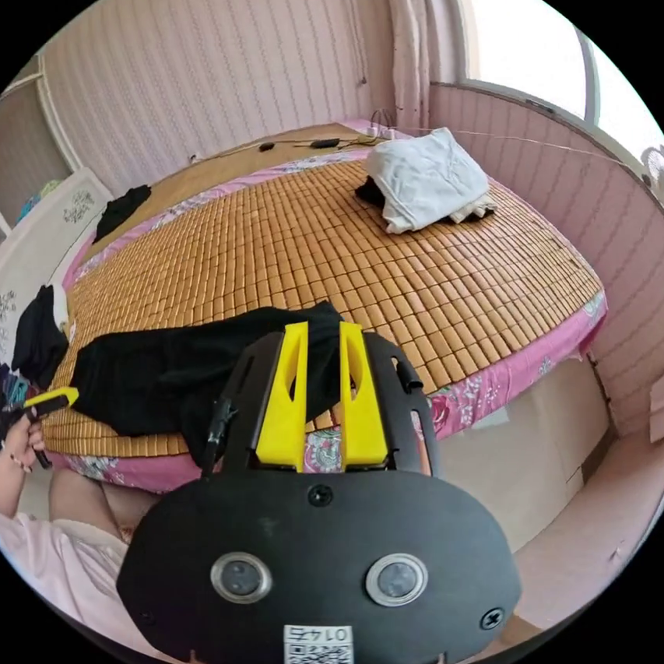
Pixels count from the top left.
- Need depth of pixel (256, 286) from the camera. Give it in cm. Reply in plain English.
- Seen from the camera, pixel (256, 286) lies at a depth of 39.4 centimeters.
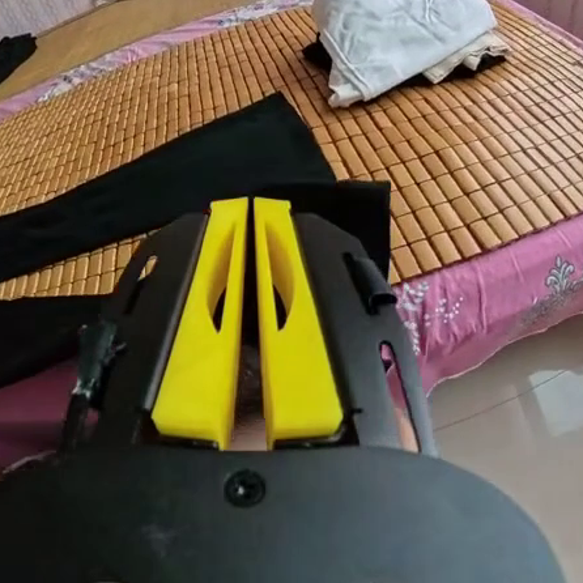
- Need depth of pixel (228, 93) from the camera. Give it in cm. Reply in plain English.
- Seen from the camera, pixel (228, 93) lies at a depth of 61.4 centimeters.
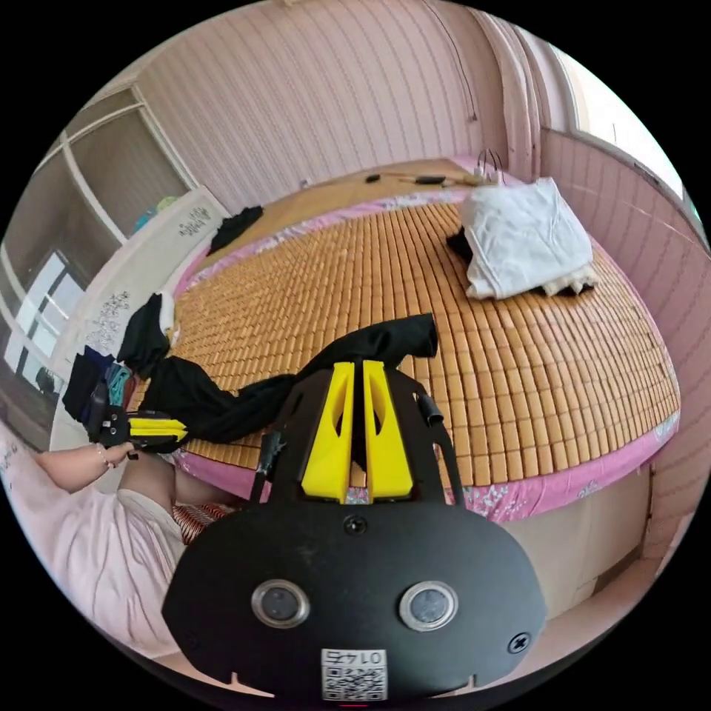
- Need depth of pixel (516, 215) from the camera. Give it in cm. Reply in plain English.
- Seen from the camera, pixel (516, 215) lies at a depth of 28.2 centimeters.
